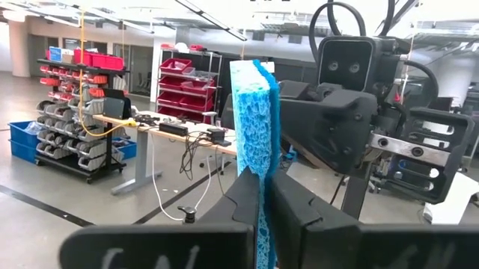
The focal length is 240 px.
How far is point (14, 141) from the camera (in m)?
2.913
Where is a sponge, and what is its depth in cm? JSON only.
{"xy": [255, 89], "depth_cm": 8.6}
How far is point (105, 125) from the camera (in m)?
2.619
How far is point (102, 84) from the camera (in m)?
2.565
